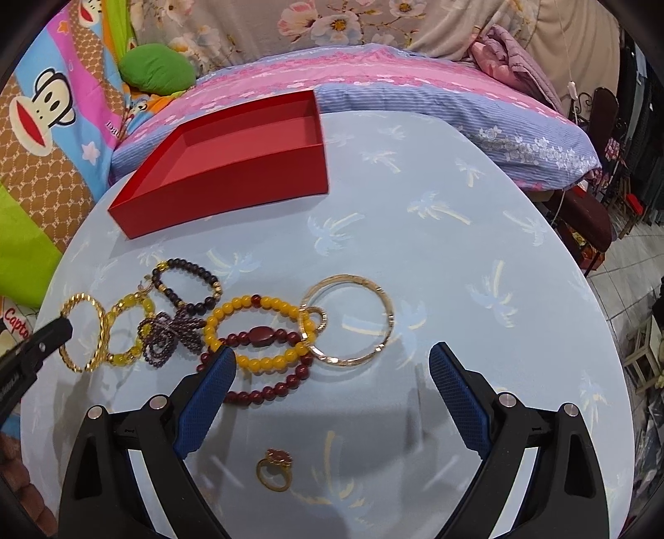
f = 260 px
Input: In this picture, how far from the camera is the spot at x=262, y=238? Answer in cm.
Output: 20.2 cm.
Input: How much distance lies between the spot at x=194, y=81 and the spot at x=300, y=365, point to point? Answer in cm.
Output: 114.1 cm.
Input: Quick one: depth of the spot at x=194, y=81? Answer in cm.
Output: 68.6 cm.
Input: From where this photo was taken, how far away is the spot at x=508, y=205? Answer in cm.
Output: 20.6 cm.
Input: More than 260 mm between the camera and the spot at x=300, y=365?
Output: No.
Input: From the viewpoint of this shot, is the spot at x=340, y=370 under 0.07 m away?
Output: No.
